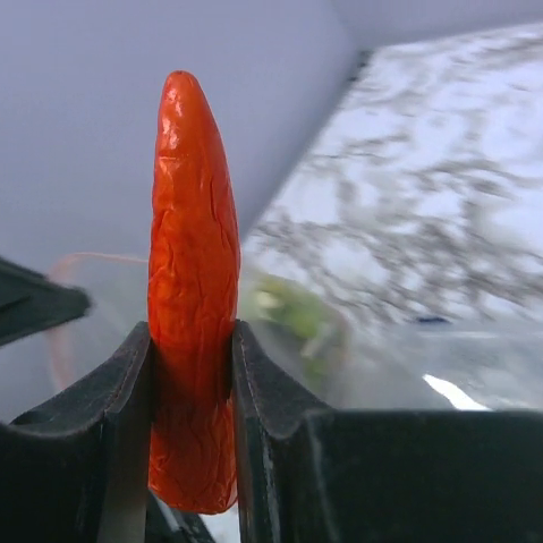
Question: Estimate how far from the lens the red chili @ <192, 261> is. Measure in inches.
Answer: I'd estimate 4.7 in.

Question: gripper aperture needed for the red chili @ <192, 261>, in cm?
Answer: I'd say 2.5 cm.

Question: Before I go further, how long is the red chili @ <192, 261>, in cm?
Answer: I'd guess 12.5 cm.

